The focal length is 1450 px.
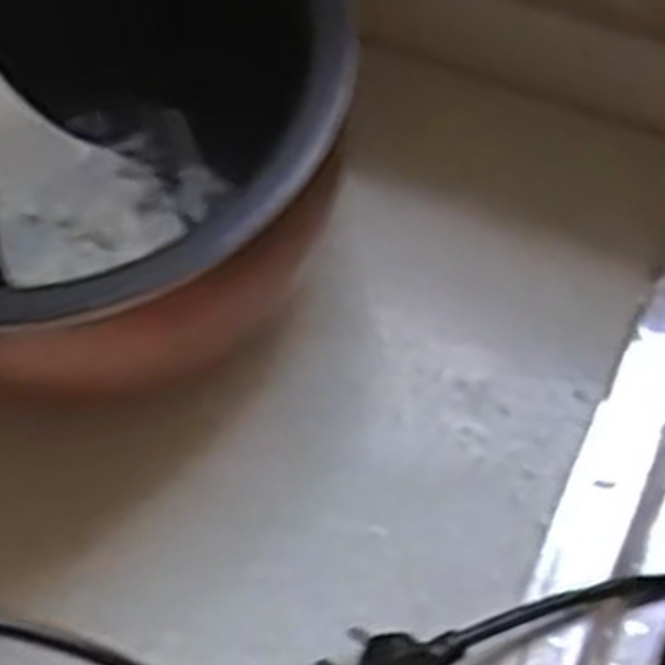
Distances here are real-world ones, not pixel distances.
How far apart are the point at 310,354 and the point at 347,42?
0.440 ft

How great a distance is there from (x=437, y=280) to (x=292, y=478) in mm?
99

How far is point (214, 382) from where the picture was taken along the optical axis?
21.77 inches

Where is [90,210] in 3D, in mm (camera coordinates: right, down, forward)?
(-94, -48, 562)

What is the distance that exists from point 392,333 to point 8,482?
0.503ft

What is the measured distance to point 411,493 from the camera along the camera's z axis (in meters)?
0.530

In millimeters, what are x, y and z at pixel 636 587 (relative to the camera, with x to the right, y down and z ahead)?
(107, 89, 512)

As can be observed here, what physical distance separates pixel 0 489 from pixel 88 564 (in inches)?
1.68

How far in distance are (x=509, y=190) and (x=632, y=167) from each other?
0.168ft

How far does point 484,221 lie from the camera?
588 millimetres

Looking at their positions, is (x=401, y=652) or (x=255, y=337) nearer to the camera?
(x=401, y=652)

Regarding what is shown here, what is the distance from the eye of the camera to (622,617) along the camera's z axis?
0.507 m

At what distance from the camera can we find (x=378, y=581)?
0.517m

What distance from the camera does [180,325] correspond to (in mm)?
500

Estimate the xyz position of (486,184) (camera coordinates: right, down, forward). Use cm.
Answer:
(6.3, -6.1, 59.3)

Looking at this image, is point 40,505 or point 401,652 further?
point 40,505

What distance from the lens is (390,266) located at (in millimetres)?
572

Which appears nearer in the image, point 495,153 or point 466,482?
point 466,482

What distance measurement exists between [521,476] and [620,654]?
72mm

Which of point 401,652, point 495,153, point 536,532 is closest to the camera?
point 401,652

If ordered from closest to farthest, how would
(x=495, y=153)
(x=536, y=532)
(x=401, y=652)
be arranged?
(x=401, y=652) < (x=536, y=532) < (x=495, y=153)

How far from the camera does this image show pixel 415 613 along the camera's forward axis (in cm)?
51.3

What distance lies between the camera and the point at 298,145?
463mm
